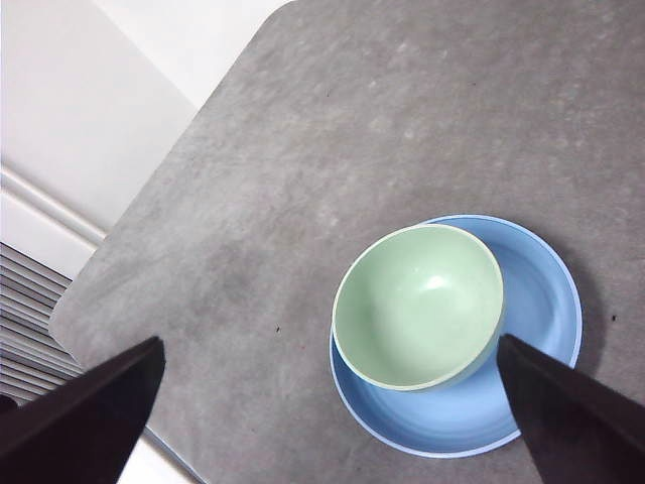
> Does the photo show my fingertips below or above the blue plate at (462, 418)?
Above.
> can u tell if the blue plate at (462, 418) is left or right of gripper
right
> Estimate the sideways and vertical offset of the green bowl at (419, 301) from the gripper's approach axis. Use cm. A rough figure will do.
right by 8 and down by 12
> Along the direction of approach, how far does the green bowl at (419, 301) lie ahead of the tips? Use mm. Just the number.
248
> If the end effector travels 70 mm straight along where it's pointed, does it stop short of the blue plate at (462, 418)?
Yes.
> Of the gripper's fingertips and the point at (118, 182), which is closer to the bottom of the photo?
The gripper's fingertips.
